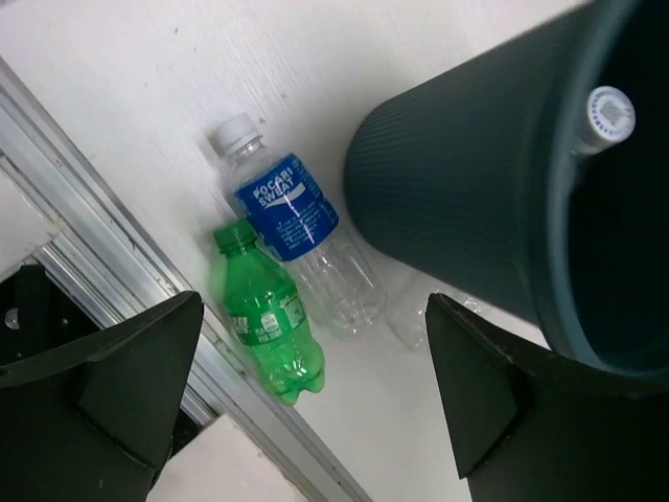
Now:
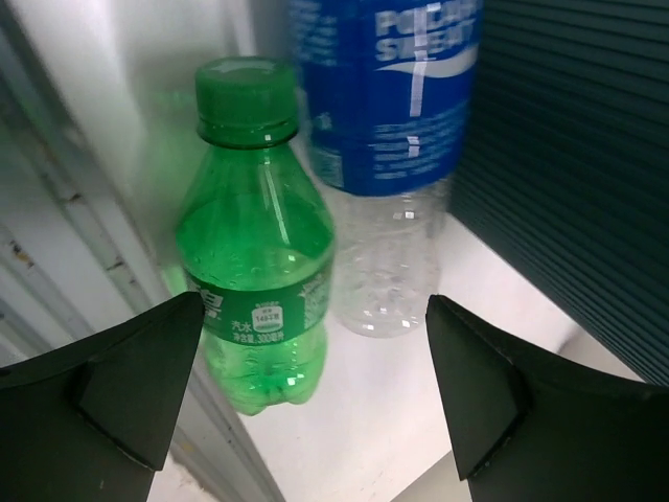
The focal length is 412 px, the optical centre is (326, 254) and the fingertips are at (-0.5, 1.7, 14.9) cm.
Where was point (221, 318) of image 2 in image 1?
[249, 331]
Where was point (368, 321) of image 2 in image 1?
[350, 327]
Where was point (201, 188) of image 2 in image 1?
[227, 275]
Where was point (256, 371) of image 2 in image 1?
[283, 363]
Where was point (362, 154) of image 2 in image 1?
[278, 241]
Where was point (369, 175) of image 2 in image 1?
[287, 248]
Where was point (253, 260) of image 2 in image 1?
[252, 295]
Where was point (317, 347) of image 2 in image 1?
[311, 345]
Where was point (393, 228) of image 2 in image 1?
[321, 269]
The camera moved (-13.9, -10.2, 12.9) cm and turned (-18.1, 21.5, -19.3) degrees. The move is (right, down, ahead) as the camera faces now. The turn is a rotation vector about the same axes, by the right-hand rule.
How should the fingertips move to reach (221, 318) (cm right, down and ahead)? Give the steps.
In image 1: (249, 331)
Lens distortion: small
With the camera's turn undone = (249, 331) rotated by (18.1, -21.5, 19.3) degrees = (67, 138)
Shift in y = 138 - 318 = -180 px
Pixels from centre = 138 - 254 = -116 px
Depth = (focal length * move down - pixels from centre * move ahead) / shift = (412 * (-10.2) - (-116) * 12.9) / (-180) = (-4202.4 - (-1496.4)) / (-180) = -2706 / (-180) = 15.0 cm
Right of the camera = (x - centre x) * depth / focal length = (221 - 326) * 15.0 / 412 = -3.8 cm
Down from the camera = (y - centre y) * depth / focal length = (318 - 254) * 15.0 / 412 = 2.3 cm
From the fingertips = (right, down, depth) - fingertips = (-3.8, 2.3, 15.0) - (-0.5, 1.7, 14.9) = (-3.3, 0.6, 0.1) cm
Would closing now pinch that exact spot? maybe
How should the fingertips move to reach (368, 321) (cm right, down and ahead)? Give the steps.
In image 1: (350, 327)
Lens distortion: small
With the camera's turn undone = (350, 327) rotated by (18.1, -21.5, 19.3) degrees = (188, 174)
Shift in x = 188 - 368 = -180 px
Pixels from centre = 188 - 326 = -138 px
Depth = (focal length * move right - pixels from centre * move ahead) / shift = (412 * (-13.9) - (-138) * 12.9) / (-180) = (-5726.8 - (-1780.2)) / (-180) = -3946.6 / (-180) = 21.9 cm
Right of the camera = (x - centre x) * depth / focal length = (368 - 326) * 21.9 / 412 = 2.2 cm
Down from the camera = (y - centre y) * depth / focal length = (321 - 254) * 21.9 / 412 = 3.6 cm
From the fingertips = (right, down, depth) - fingertips = (2.2, 3.6, 21.9) - (-0.5, 1.7, 14.9) = (2.7, 1.9, 7.0) cm
Would closing now pinch that exact spot? no
